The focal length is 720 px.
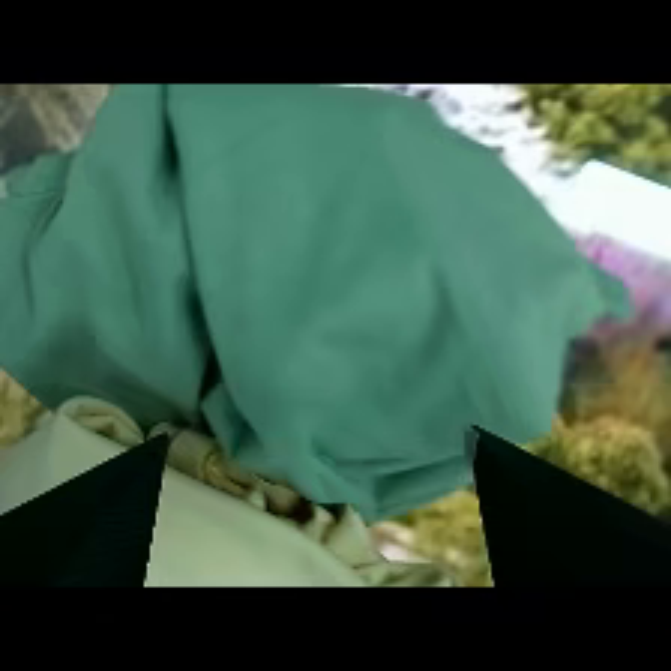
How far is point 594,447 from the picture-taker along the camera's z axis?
388 millimetres

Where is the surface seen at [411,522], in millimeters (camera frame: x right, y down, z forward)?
(55, 98, 401)

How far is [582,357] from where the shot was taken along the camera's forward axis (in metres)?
0.38

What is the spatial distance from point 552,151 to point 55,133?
10.48 inches

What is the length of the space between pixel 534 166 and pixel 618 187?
0.144 feet

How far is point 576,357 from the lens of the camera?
38.2cm

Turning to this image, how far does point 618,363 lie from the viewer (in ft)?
1.25

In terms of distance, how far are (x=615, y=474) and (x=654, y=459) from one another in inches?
0.86

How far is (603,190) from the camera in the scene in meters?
0.37

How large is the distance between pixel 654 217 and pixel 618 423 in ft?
0.36

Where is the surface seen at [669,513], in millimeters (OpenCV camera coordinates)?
(194, 91, 391)

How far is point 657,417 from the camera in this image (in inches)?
15.10

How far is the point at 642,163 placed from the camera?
0.36 m

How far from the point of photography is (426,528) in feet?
1.32

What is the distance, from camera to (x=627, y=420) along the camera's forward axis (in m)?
0.39

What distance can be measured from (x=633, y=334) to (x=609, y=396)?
36 millimetres

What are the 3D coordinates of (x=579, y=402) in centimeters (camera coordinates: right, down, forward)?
(14.3, 3.0, 38.5)
